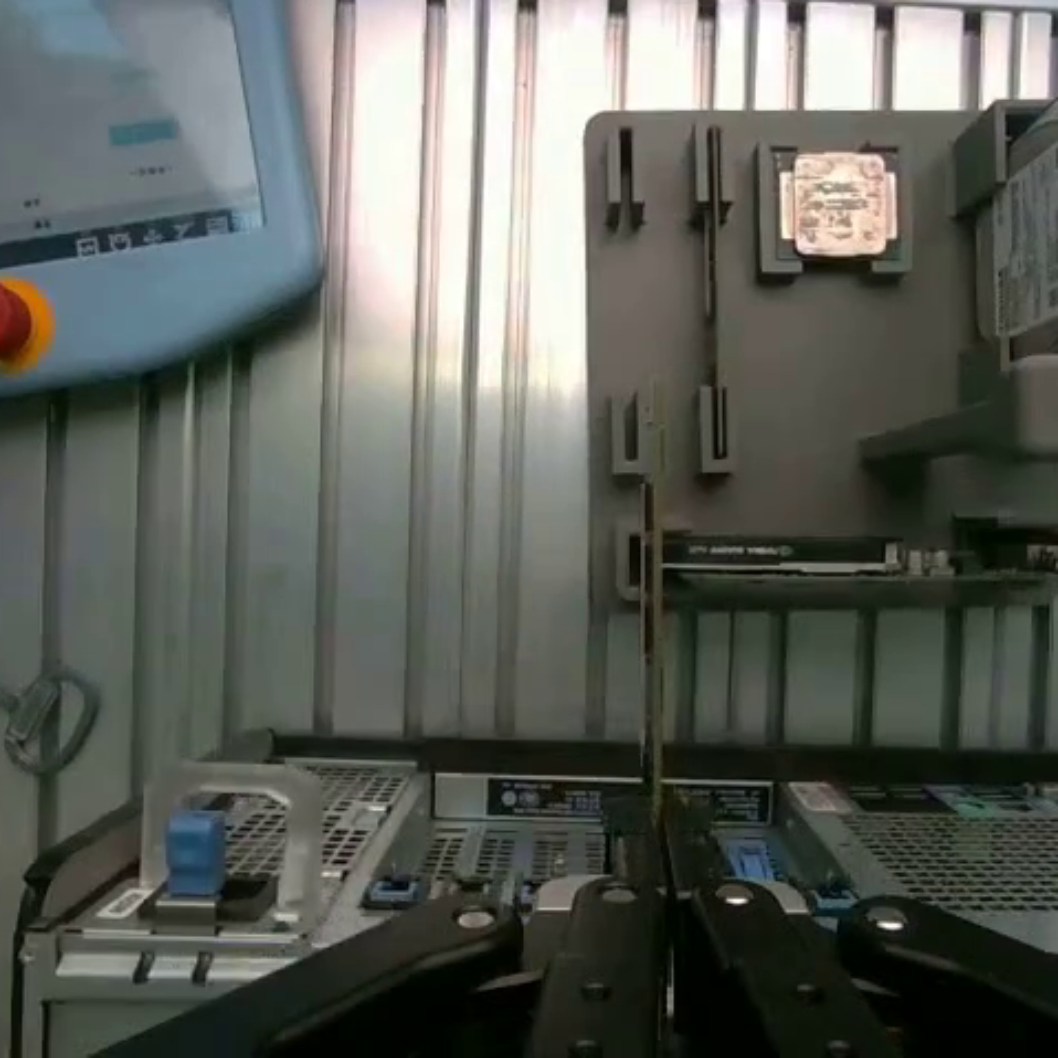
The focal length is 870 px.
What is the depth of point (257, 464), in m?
0.376
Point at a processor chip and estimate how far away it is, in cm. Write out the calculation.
Position in the image: (847, 217)
Opposite edges: (844, 153), (844, 257)
Size in the image = 257 - 153 = 104 px
Actual size: about 4.4 cm
Depth = focal length * actual size / size in the image = 870 * 4.4 / 104 = 36.8 cm
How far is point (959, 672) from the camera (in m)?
0.387
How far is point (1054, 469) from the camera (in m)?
0.382
